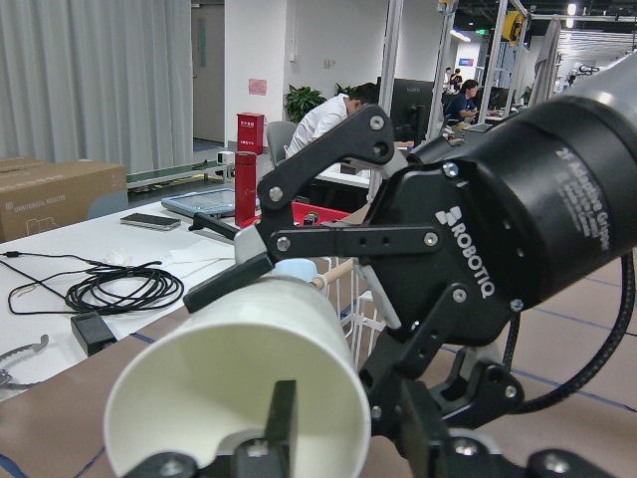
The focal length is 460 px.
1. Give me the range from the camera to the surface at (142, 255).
116.0 centimetres
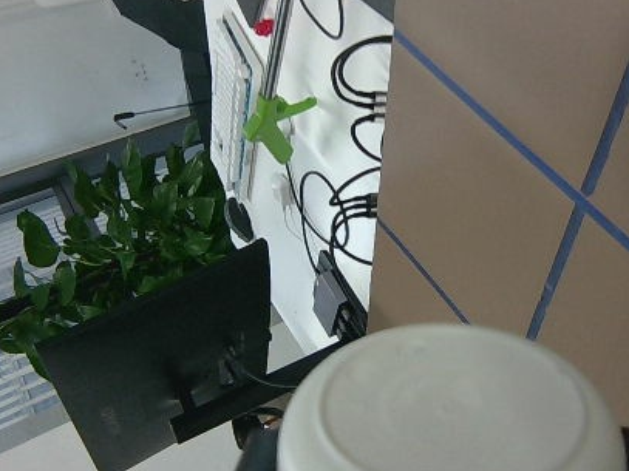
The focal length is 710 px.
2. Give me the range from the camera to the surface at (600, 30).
41.1 centimetres
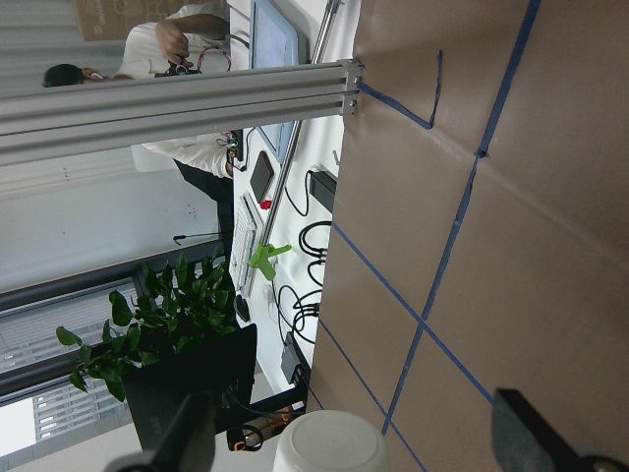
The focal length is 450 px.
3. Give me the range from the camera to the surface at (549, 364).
43.7 centimetres
